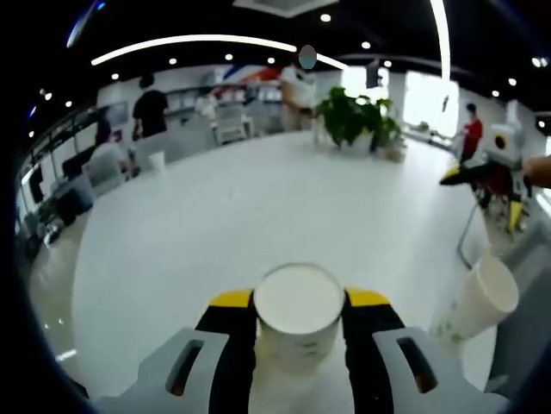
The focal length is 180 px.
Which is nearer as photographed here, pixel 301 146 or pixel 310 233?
pixel 310 233

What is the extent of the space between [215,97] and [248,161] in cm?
421.4

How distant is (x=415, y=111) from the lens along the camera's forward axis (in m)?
3.733

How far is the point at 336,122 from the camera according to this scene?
0.701m

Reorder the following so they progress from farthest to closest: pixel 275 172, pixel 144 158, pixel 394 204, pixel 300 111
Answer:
pixel 300 111 > pixel 144 158 > pixel 275 172 > pixel 394 204

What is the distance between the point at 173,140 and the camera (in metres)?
0.738

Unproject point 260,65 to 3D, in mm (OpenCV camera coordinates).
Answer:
(-948, -4019, 3820)

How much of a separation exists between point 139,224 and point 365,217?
0.532 meters

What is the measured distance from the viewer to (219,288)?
22.0 cm

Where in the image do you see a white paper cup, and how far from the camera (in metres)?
(297, 316), 0.088 metres

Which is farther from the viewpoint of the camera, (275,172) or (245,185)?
(275,172)

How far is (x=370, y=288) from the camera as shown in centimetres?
22.1

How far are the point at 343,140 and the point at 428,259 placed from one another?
0.601 metres

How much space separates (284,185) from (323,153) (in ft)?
1.283

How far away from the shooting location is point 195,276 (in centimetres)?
23.3

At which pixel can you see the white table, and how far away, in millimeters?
(258,215), 370 millimeters

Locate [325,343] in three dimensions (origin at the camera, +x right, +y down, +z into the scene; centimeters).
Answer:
(2.0, 8.4, 9.4)

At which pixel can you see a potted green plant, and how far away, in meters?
(354, 116), 0.630 meters

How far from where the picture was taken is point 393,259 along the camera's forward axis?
26.4 cm

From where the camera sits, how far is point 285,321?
8.5 cm
